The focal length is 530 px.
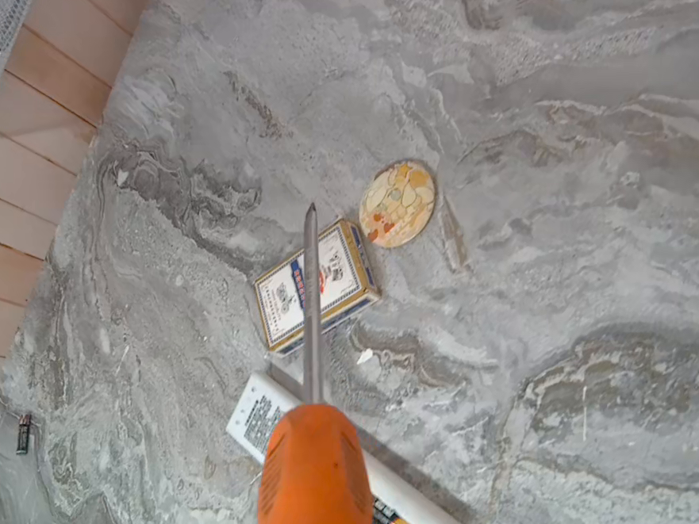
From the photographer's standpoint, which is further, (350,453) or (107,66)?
(107,66)

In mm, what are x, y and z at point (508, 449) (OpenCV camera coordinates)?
(87, 99, 293)

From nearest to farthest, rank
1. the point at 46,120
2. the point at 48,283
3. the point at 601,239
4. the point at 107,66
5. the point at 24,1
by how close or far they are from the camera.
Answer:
1. the point at 601,239
2. the point at 24,1
3. the point at 48,283
4. the point at 46,120
5. the point at 107,66

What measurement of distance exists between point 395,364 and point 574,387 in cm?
10.7

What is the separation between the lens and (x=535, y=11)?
0.377 meters

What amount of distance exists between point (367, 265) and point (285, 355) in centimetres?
9.0

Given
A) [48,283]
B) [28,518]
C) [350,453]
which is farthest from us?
[48,283]

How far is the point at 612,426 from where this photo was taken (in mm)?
272

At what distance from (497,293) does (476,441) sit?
83 mm

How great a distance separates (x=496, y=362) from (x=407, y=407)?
0.199 ft

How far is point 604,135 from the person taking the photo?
324 mm

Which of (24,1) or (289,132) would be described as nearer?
(289,132)

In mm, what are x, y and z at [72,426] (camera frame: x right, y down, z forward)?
(-282, 157, 506)

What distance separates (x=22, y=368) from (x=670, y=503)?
0.634m

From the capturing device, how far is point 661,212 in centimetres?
29.6

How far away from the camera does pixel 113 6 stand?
717mm

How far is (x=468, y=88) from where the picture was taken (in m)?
0.385

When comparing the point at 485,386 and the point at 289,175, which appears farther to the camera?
the point at 289,175

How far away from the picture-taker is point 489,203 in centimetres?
34.8

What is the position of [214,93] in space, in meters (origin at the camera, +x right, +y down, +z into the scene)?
(-0.138, -0.155, 0.544)

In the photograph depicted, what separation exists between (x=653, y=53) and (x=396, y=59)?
6.83 inches

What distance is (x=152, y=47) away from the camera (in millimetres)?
642

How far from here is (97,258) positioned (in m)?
0.573
